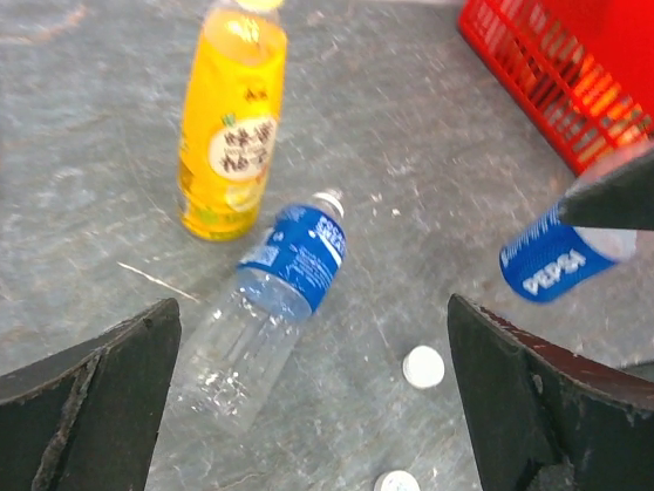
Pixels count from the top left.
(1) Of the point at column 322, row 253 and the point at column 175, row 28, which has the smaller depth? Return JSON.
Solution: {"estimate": "point at column 322, row 253"}
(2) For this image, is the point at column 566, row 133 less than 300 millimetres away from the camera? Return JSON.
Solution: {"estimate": false}
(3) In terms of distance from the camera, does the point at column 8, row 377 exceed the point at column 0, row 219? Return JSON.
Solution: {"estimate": false}
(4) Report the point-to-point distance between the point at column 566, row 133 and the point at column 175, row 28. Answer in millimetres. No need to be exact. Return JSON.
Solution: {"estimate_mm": 474}
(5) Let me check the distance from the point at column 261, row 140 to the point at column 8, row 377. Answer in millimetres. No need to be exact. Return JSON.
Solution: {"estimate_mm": 228}
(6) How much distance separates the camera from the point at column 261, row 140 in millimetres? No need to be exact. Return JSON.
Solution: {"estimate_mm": 293}
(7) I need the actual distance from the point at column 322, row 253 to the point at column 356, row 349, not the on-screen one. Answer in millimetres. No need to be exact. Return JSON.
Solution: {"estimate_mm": 89}
